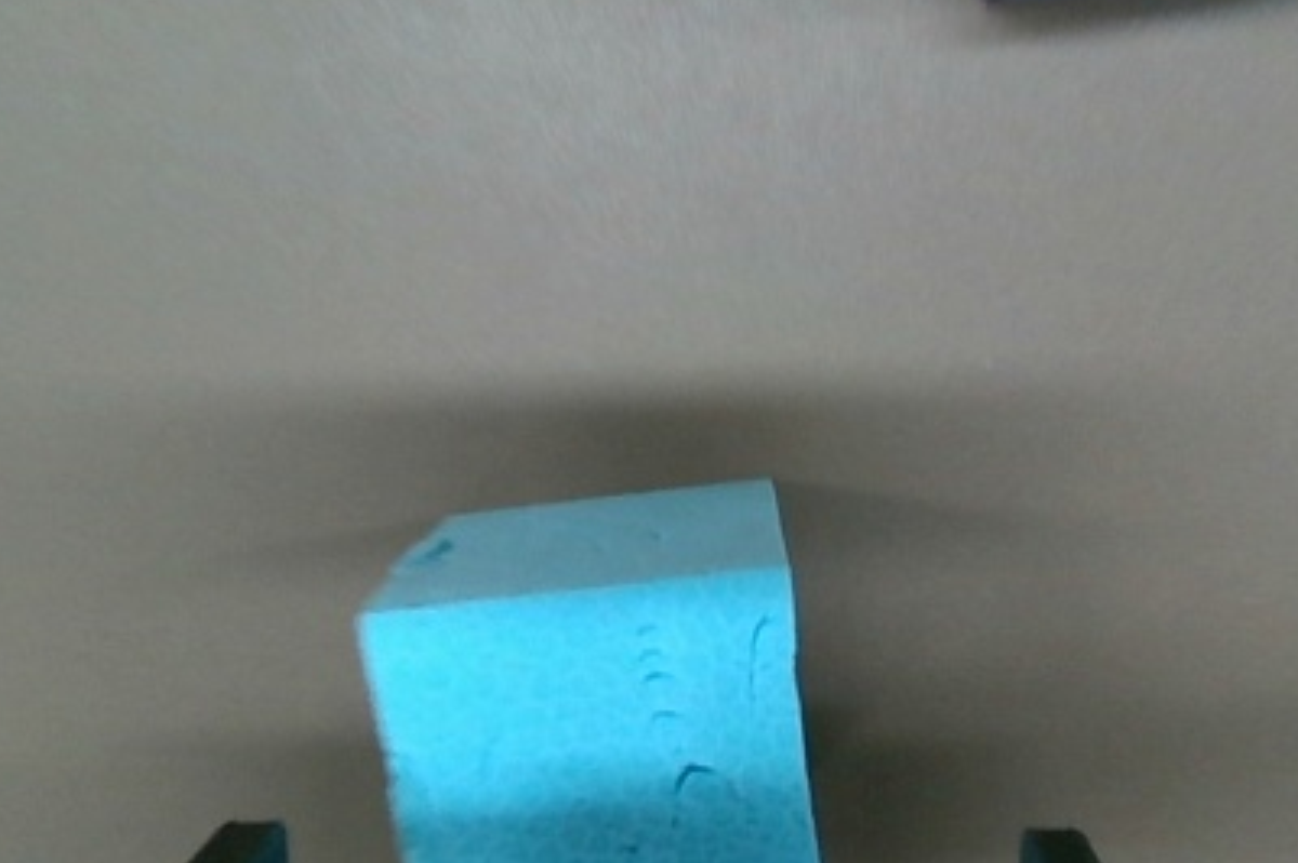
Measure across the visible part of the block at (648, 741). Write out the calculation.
Actual size ≈ 5.6 cm
Edges: (390, 774), (798, 723)
Apparent size = √((798 - 390)² + (774 - 723)²) = 411 px
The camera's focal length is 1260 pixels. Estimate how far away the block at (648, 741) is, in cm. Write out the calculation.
Depth = focal length · actual size / apparent size = 1260 · 5.6 / 411 = 17.2 cm
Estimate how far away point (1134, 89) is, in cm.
22.5
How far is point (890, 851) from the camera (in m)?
0.24
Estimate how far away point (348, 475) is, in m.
0.23
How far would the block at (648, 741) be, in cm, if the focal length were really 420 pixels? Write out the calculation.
Depth = focal length · actual size / apparent size = 420 · 5.6 / 411 = 5.7 cm
